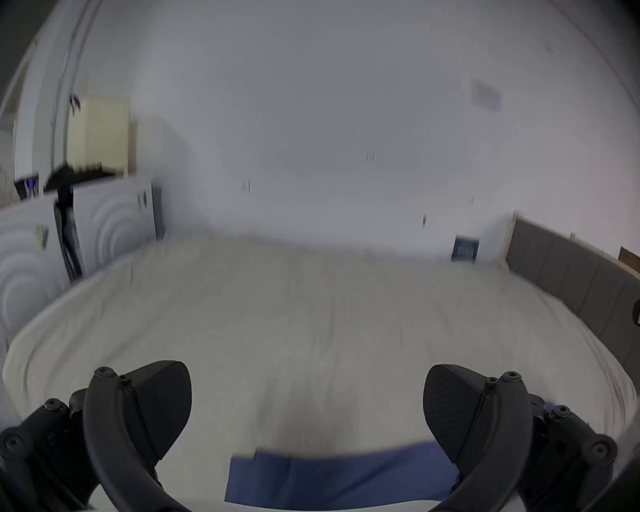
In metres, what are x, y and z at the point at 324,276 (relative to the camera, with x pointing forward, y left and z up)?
(0.789, -0.015, -0.073)

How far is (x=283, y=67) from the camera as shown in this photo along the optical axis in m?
0.89

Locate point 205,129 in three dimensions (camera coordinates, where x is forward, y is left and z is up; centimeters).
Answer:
(103.4, 64.6, 72.7)

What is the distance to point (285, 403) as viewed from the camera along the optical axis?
329 mm

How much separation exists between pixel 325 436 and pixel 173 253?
35.06 inches

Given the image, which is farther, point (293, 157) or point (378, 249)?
point (378, 249)

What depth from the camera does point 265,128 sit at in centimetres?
102.4

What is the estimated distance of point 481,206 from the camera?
3.509 feet

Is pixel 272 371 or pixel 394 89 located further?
pixel 394 89

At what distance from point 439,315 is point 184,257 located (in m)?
0.95

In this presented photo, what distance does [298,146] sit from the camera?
104.9cm

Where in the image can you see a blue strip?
[341,477]

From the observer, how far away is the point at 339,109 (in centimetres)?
96.4

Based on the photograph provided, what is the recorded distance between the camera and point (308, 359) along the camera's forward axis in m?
0.43

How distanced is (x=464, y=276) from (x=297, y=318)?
0.80 m

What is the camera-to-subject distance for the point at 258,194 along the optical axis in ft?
3.79

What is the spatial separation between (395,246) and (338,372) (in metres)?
0.92

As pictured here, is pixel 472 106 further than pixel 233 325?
Yes
